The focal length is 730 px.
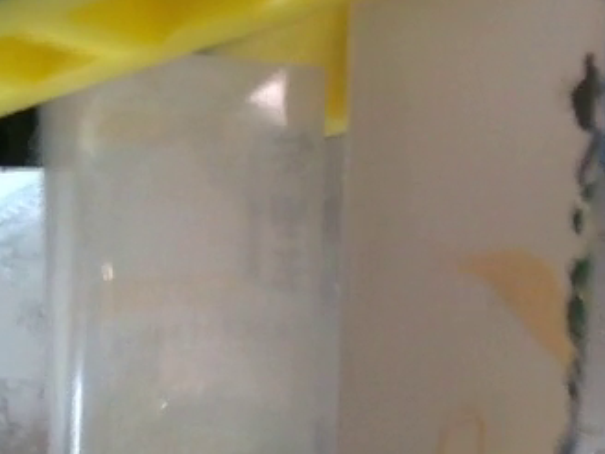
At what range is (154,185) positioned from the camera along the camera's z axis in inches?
2.66

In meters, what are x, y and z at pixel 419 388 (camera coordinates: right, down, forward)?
(0.010, 0.014, 0.063)

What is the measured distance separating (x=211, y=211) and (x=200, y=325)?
11 millimetres

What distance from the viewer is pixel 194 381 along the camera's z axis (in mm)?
69

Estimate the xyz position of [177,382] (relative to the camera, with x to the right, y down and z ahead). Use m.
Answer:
(-0.012, 0.015, 0.069)

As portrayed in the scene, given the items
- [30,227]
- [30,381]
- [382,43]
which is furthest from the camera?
[30,227]

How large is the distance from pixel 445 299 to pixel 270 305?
0.053ft

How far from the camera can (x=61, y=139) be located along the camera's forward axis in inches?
2.81

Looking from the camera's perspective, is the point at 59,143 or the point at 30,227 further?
the point at 30,227

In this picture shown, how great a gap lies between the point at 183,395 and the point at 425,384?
23 millimetres

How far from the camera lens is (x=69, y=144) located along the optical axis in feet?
0.233

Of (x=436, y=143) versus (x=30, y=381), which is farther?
(x=30, y=381)

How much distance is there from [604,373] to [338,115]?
1.000 feet

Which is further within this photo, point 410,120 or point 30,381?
point 30,381

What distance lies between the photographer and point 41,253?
58.6 centimetres

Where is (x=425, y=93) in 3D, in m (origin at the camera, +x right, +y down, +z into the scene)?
(0.010, -0.011, 0.061)

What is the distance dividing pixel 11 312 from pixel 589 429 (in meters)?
0.418

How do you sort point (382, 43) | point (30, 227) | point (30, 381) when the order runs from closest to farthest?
point (382, 43)
point (30, 381)
point (30, 227)

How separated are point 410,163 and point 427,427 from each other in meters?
0.023

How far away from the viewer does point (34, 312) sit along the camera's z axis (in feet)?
1.747

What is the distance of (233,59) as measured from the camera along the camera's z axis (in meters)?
0.065

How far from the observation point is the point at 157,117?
0.219 feet

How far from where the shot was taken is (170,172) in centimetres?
6.7
